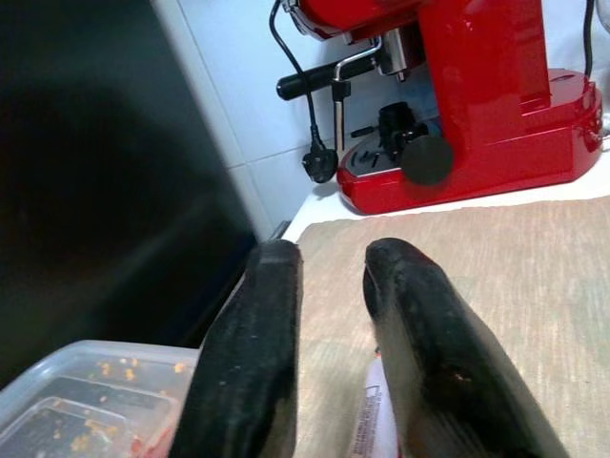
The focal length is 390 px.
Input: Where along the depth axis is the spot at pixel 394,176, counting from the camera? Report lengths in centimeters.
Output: Roughly 40.0 cm from the viewpoint.
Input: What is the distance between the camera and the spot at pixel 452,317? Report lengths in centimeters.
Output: Close to 6.3 cm.
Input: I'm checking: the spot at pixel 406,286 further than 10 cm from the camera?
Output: no
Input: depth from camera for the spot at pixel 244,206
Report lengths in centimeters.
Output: The camera is 64.0 cm from the spot at pixel 244,206.
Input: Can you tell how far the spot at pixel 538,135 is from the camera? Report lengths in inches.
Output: Approximately 13.3 in.
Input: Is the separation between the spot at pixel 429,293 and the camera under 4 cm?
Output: no
